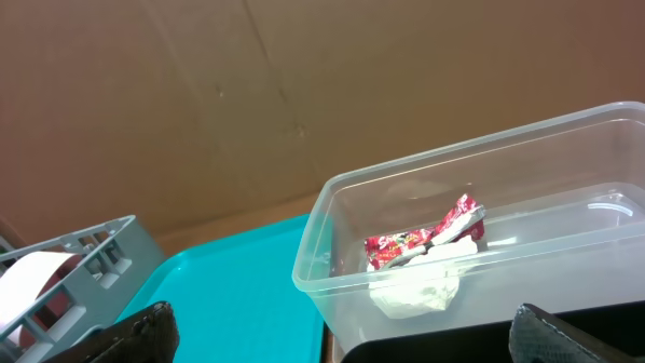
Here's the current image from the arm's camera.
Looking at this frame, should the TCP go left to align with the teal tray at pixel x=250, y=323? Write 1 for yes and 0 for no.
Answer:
1
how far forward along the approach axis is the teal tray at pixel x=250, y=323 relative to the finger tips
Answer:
Around 9 in.
